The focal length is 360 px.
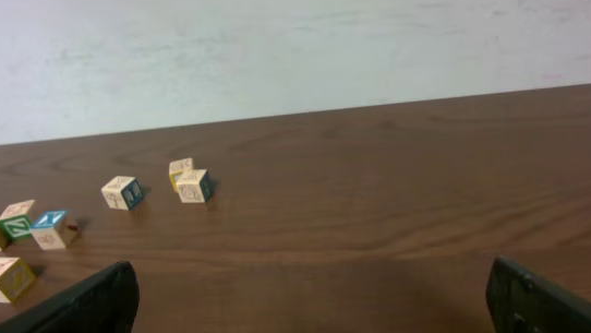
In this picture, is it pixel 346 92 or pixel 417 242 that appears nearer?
pixel 417 242

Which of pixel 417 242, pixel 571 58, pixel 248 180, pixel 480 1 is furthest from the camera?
pixel 571 58

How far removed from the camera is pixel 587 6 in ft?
1.641

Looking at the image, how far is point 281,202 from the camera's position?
0.409m

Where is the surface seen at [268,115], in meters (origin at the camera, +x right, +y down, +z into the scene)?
(-0.045, -0.088, 0.609)

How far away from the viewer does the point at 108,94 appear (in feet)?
1.999

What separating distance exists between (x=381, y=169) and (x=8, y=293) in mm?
401

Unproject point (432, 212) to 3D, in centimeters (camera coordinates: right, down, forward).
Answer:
(14.2, 4.7, 36.1)

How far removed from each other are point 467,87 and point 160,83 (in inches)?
19.98

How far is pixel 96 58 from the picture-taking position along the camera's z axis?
57.8cm

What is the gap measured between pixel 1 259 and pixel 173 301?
178 mm

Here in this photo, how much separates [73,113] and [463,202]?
643mm

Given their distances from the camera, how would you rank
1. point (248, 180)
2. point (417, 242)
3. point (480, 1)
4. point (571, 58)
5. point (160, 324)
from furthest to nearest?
1. point (571, 58)
2. point (480, 1)
3. point (248, 180)
4. point (417, 242)
5. point (160, 324)

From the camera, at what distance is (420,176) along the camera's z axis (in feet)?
1.364

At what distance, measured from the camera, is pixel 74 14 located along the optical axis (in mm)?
545

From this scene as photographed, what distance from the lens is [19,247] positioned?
1.320 ft

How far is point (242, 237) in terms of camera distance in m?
0.367

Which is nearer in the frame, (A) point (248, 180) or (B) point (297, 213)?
(B) point (297, 213)

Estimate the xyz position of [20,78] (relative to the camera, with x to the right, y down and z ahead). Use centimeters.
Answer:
(-46.6, -15.0, 60.5)

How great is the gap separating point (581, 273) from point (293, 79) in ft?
1.446

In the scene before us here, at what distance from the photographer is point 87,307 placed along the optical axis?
7.7cm

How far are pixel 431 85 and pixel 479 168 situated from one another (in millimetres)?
208

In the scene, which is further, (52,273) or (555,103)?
(555,103)
